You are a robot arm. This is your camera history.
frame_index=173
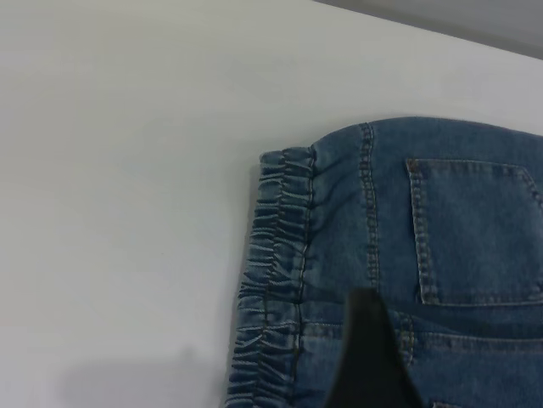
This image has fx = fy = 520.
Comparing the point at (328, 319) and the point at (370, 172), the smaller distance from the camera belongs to the point at (328, 319).
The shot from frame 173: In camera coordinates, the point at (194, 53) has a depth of 0.433m.
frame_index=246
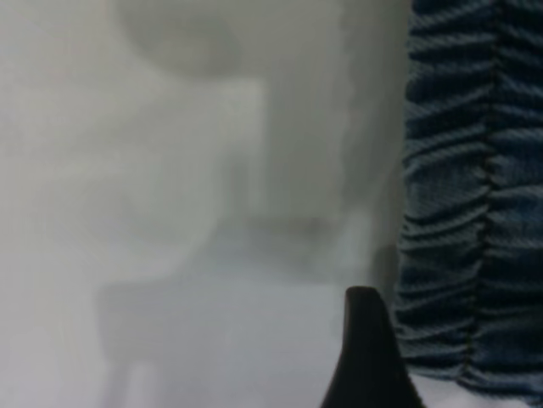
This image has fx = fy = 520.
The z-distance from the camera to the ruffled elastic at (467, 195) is 0.121m.
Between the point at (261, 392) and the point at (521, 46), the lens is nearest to the point at (521, 46).
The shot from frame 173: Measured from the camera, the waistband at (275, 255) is 0.362m away.
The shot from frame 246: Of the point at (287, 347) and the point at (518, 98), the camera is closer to the point at (518, 98).
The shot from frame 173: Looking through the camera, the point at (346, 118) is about 0.443m away.
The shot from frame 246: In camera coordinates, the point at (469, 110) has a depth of 0.117m.
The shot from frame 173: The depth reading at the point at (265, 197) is 0.371m.
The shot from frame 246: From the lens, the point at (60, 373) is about 0.143m away.
